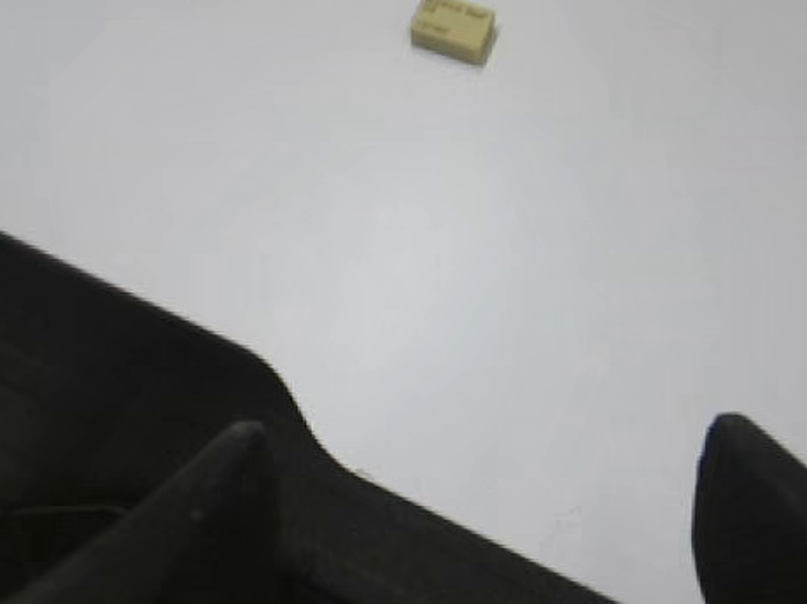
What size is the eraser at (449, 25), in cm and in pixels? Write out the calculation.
Physical span: about 3.4 cm
Opposite edges: (416, 15), (492, 40)
Span in pixels = sqrt((492 - 416)^2 + (40 - 15)^2) = 80 px
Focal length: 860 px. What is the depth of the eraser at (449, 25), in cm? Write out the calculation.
Distance = focal length * physical span / span in pixels = 860 * 3.4 / 80 = 36.5 cm
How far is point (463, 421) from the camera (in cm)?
31.6
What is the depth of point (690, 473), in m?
0.311
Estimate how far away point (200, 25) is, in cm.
37.0
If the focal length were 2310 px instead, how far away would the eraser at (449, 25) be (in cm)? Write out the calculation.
Distance = focal length * physical span / span in pixels = 2310 * 3.4 / 80 = 98.2 cm
